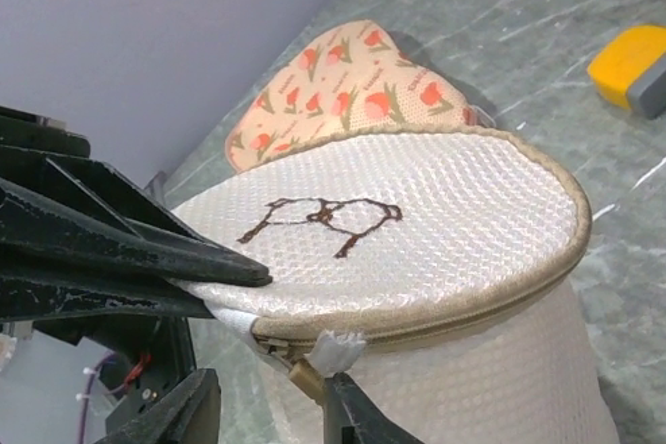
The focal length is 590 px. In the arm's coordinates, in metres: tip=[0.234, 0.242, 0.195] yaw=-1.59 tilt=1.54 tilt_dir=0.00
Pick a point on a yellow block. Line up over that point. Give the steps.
Yellow block: at (626, 58)
Spot straight below the gripper: (284, 390)
Error right in the image ~ 0.120 m
Error up in the image ~ 0.242 m
Image right, in the arm's axes = (cos(yaw), sin(yaw)) = (cos(-1.59), sin(-1.59)) = (-0.019, -1.000)
Image up, in the arm's axes = (-sin(yaw), cos(yaw)) = (1.000, -0.019)
Move = error right * image right + error up * image up = 0.120 * (-0.019, -1.000) + 0.242 * (1.000, -0.019) = (0.240, -0.125) m
Goal = tip + move = (0.234, 0.242) + (0.240, -0.125) = (0.474, 0.117) m
Distance to move = sqrt(0.240**2 + (-0.125)**2) = 0.271 m
Lined up already (within 0.02 m)? 0.271 >= 0.02, so no
